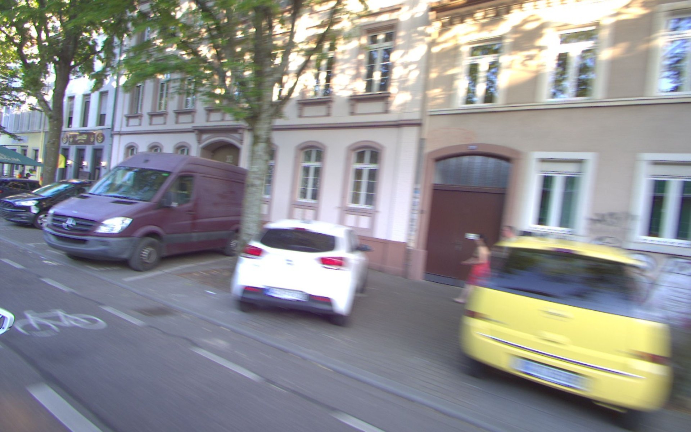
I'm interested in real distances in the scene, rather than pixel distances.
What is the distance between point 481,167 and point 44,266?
36.1 feet

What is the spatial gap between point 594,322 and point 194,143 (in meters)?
16.4

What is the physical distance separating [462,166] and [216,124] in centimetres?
1041

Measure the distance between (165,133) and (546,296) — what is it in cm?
1806

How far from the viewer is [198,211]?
8682mm

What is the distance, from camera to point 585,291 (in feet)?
11.3

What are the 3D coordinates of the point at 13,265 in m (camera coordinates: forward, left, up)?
(6.65, 6.24, -0.72)

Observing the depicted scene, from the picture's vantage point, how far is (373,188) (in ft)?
39.5

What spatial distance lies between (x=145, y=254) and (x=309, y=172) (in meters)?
7.22

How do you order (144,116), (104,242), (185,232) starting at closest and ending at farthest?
1. (104,242)
2. (185,232)
3. (144,116)

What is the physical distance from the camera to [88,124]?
21.3m

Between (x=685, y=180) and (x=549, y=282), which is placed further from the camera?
(x=685, y=180)

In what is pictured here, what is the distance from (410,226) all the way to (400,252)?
811mm

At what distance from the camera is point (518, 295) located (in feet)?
11.3

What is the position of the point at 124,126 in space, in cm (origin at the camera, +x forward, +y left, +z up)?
(1926, 1208, 519)

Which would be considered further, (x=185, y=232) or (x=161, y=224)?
(x=185, y=232)

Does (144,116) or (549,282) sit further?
(144,116)

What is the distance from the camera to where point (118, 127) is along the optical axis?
1947cm

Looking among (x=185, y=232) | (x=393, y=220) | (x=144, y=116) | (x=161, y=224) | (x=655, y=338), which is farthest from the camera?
(x=144, y=116)

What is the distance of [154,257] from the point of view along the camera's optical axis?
757 cm

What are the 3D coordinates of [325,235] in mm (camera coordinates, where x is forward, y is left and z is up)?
(5154, 314, -140)

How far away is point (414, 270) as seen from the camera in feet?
34.1

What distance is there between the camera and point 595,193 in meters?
8.26
